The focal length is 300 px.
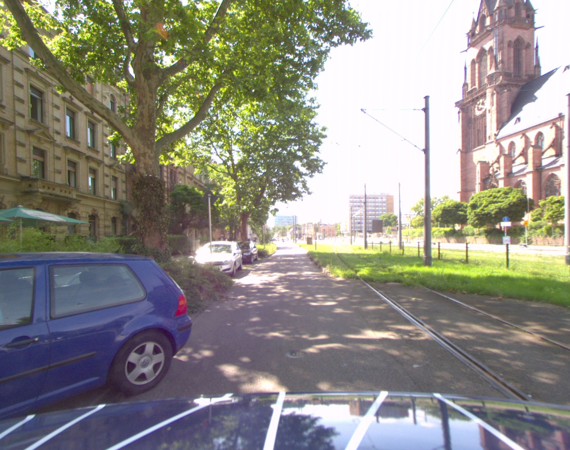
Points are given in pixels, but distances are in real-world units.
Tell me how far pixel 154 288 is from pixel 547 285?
422 inches

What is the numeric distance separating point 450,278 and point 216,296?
790cm

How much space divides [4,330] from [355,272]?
467 inches

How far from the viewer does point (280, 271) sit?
15022mm

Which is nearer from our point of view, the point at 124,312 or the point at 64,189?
the point at 124,312

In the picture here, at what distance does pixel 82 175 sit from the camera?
2309cm

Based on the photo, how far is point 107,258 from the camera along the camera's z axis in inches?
630

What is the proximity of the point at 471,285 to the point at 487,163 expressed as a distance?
63053mm

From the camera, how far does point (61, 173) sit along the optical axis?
824 inches

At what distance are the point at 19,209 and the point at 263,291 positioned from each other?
1311 cm

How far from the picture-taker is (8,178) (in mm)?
16595

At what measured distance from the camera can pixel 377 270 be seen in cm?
1355

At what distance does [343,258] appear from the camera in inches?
858

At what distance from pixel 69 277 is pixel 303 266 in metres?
15.4

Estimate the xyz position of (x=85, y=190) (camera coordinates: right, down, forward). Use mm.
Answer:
(-15418, -2585, 23390)

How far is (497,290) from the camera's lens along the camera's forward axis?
789cm

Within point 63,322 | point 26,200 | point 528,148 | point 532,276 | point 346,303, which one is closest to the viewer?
point 63,322

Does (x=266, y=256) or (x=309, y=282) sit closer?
(x=309, y=282)

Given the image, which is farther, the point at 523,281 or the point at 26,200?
the point at 26,200

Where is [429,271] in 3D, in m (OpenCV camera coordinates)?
(6.18, 1.98, 12.77)

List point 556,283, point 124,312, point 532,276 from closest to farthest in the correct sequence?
point 124,312 → point 556,283 → point 532,276

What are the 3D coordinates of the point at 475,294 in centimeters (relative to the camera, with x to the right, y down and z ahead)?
(477, 174, 747)

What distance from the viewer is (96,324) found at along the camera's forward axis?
2991mm
